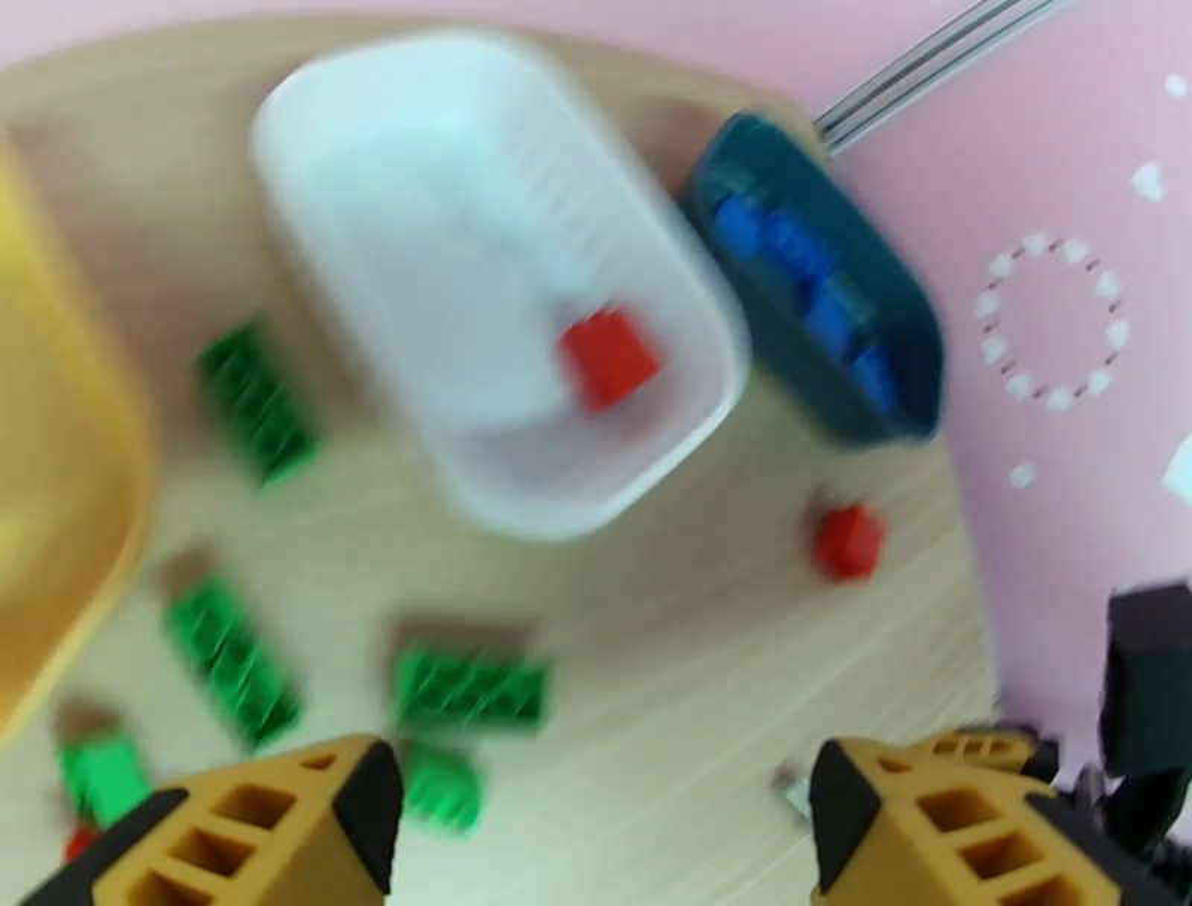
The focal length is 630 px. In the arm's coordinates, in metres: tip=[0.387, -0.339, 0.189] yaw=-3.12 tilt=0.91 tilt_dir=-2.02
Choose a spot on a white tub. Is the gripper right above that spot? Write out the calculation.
White tub: pixel (568, 514)
Spot straight below the gripper: (396, 698)
Offset right in the image ≈ 0.052 m
Offset up in the image ≈ 0.072 m
Image right, in the arm's axes = (cos(yaw), sin(yaw)) = (cos(-3.12), sin(-3.12)) = (-1.000, -0.022)
Image up, in the arm's axes = (-sin(yaw), cos(yaw)) = (0.022, -1.000)
Move = offset right × image right + offset up × image up = 0.052 × (-1.000, -0.022) + 0.072 × (0.022, -1.000) = (-0.050, -0.073) m
New position = tip + move = (0.387, -0.339) + (-0.050, -0.073) = (0.337, -0.412) m
Distance to move = √((-0.050)² + (-0.073)²) = 0.088 m
Lined up (within 0.02 m)? 0.088 ≥ 0.02, so no
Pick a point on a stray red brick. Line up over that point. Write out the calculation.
Stray red brick: pixel (847, 541)
Spot straight below the gripper: (396, 698)
Offset right in the image ≈ 0.261 m
Offset up in the image ≈ 0.083 m
Image right, in the arm's axes = (cos(yaw), sin(yaw)) = (cos(-3.12), sin(-3.12)) = (-1.000, -0.022)
Image up, in the arm's axes = (-sin(yaw), cos(yaw)) = (0.022, -1.000)
Move = offset right × image right + offset up × image up = 0.261 × (-1.000, -0.022) + 0.083 × (0.022, -1.000) = (-0.259, -0.089) m
New position = tip + move = (0.387, -0.339) + (-0.259, -0.089) = (0.128, -0.428) m
Distance to move = √((-0.259)² + (-0.089)²) = 0.274 m
Lined up to begin with (within 0.02 m)? 0.274 ≥ 0.02, so no
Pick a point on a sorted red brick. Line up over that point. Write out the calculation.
Sorted red brick: pixel (608, 356)
Spot straight below the gripper: (396, 698)
Offset right in the image ≈ 0.089 m
Offset up in the image ≈ 0.160 m
Image right, in the arm's axes = (cos(yaw), sin(yaw)) = (cos(-3.12), sin(-3.12)) = (-1.000, -0.022)
Image up, in the arm's axes = (-sin(yaw), cos(yaw)) = (0.022, -1.000)
Move = offset right × image right + offset up × image up = 0.089 × (-1.000, -0.022) + 0.160 × (0.022, -1.000) = (-0.085, -0.162) m
New position = tip + move = (0.387, -0.339) + (-0.085, -0.162) = (0.302, -0.501) m
Distance to move = √((-0.085)² + (-0.162)²) = 0.183 m
Lined up to begin with (within 0.02 m)? 0.183 ≥ 0.02, so no
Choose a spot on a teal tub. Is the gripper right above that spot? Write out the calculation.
Teal tub: pixel (835, 409)
Spot straight below the gripper: (396, 698)
Offset right in the image ≈ 0.255 m
Offset up in the image ≈ 0.168 m
Image right, in the arm's axes = (cos(yaw), sin(yaw)) = (cos(-3.12), sin(-3.12)) = (-1.000, -0.022)
Image up, in the arm's axes = (-sin(yaw), cos(yaw)) = (0.022, -1.000)
Move = offset right × image right + offset up × image up = 0.255 × (-1.000, -0.022) + 0.168 × (0.022, -1.000) = (-0.251, -0.174) m
New position = tip + move = (0.387, -0.339) + (-0.251, -0.174) = (0.136, -0.513) m
Distance to move = √((-0.251)² + (-0.174)²) = 0.305 m
Lined up (within 0.02 m)? 0.305 ≥ 0.02, so no
